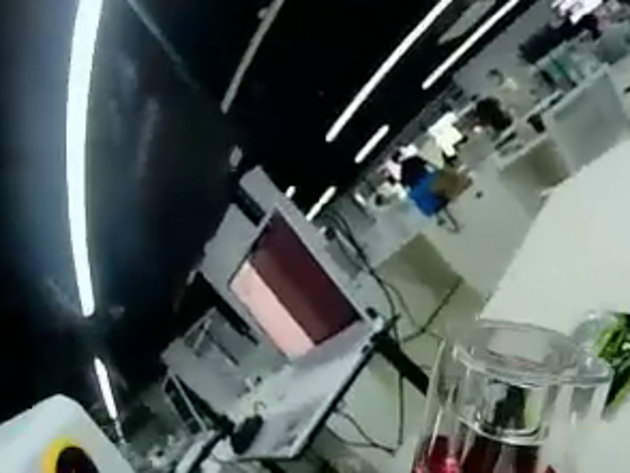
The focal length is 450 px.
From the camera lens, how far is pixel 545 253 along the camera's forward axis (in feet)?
2.466

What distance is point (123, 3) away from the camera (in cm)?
59.7

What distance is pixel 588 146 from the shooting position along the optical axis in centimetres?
157.9

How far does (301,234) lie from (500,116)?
5107 millimetres

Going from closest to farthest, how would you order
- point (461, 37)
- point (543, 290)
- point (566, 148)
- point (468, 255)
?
point (543, 290), point (566, 148), point (468, 255), point (461, 37)

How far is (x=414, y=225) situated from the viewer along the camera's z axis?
327.6cm

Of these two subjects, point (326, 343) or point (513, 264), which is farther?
point (513, 264)

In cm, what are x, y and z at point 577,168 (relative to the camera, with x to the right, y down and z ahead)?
(102.4, -30.2, 157.4)

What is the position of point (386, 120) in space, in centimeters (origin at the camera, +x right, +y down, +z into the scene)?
(83.1, -143.3, 541.0)

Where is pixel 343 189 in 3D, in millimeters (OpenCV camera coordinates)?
(354, -591, 5686)

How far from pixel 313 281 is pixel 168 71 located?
39.6 centimetres

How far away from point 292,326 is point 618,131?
1.639 m

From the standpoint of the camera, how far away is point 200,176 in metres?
0.656

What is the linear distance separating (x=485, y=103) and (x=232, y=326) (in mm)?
3981

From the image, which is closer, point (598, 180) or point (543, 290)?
point (543, 290)

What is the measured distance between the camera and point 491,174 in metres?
2.590

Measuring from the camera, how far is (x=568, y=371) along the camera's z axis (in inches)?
3.14

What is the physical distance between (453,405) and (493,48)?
18.997ft

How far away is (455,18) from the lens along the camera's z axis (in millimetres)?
4887

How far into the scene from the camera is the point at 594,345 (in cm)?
38.9

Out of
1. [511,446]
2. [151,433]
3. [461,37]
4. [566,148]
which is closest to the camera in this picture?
[511,446]

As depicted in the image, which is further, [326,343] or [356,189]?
[356,189]

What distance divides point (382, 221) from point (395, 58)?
8.149 ft
